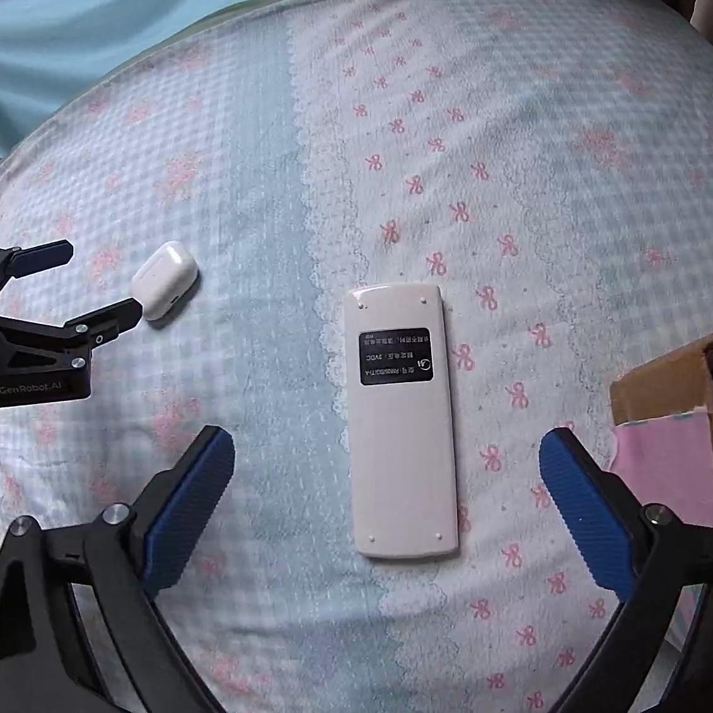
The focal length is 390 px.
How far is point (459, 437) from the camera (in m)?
0.209
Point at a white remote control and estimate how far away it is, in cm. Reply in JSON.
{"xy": [395, 338], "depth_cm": 21.3}
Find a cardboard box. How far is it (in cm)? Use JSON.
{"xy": [672, 384], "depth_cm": 13.3}
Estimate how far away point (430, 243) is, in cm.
24.3
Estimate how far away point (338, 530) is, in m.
0.202
